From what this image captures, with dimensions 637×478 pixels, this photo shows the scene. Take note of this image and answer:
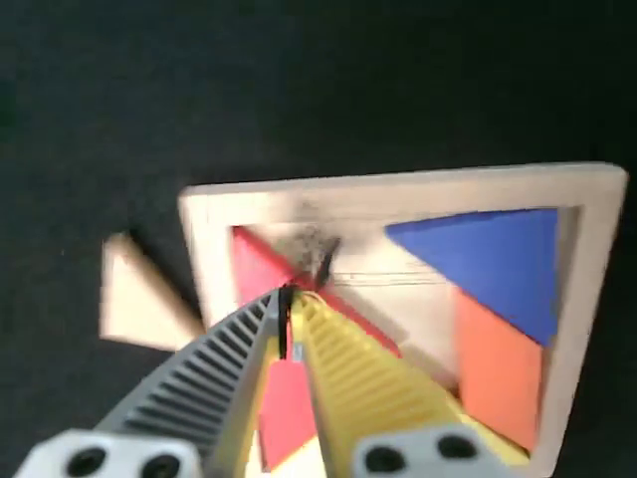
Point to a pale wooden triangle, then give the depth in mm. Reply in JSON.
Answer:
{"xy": [139, 299], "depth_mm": 134}

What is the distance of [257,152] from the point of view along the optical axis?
117 millimetres

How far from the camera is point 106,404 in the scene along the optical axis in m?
0.156

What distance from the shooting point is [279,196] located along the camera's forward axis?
120mm

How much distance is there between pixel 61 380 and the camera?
0.495 ft

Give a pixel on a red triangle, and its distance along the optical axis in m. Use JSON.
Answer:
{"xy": [249, 261], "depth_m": 0.130}

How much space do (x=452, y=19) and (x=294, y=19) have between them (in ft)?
0.117

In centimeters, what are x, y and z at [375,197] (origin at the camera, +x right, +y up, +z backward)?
(1.8, 1.0, -12.1)

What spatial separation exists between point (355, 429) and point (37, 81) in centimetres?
10.6

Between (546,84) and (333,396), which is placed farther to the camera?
(546,84)

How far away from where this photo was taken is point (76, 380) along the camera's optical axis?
15.1cm

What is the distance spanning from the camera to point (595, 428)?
0.532 feet

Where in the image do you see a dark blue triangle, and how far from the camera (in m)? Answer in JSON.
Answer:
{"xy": [489, 259], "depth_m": 0.127}

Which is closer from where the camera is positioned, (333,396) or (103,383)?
(333,396)

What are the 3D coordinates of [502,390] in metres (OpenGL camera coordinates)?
(0.063, -0.051, -0.149)

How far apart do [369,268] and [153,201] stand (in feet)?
0.207

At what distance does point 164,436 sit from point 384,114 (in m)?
0.085

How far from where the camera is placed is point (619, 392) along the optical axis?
154 mm

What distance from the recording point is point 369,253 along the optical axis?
0.423ft

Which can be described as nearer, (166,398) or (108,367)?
(166,398)
